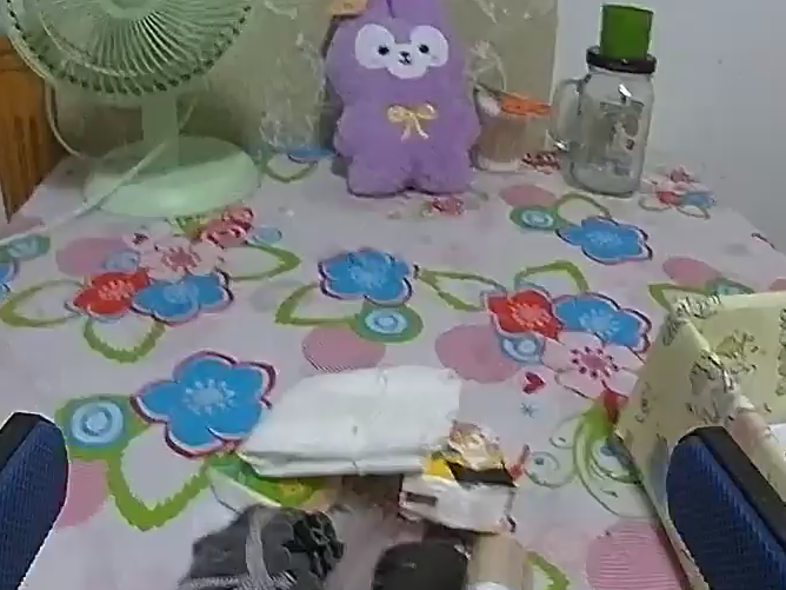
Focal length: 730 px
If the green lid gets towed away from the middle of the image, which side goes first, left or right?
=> right
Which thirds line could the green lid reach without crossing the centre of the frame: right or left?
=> right
